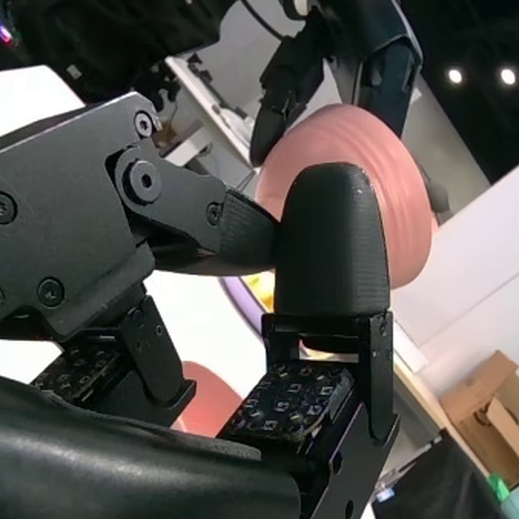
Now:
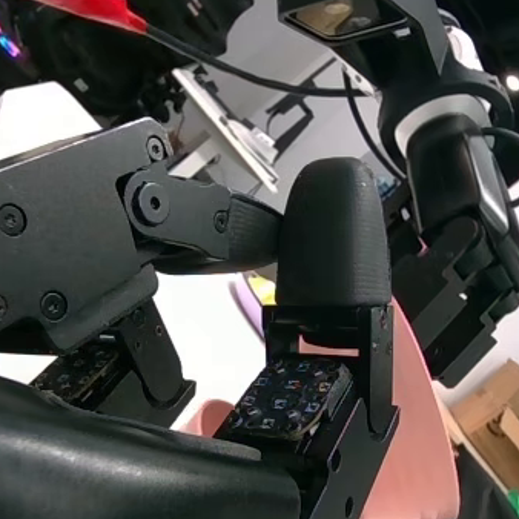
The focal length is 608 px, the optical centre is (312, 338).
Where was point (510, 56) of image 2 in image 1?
[506, 49]
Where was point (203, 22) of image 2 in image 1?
[196, 10]
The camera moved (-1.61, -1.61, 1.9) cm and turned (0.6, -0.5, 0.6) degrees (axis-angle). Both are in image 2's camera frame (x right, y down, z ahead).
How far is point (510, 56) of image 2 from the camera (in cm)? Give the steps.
Match in image 1: (506, 49)
Lens distortion: small
Without the rotation = (506, 49) rotated by (-0.6, 0.5, -0.6) degrees = (508, 54)
Disparity in x = 508 − 510 = -2 px, too small to triangulate
Estimated depth ≈ 503.0 cm
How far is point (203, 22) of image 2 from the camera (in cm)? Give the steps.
Match in image 1: (196, 10)
Lens distortion: small
Without the rotation = (196, 10) rotated by (-0.6, 0.5, -0.6) degrees = (199, 20)
Disparity in x = 199 − 203 = -4 px, too small to triangulate
Estimated depth ≈ 200.8 cm
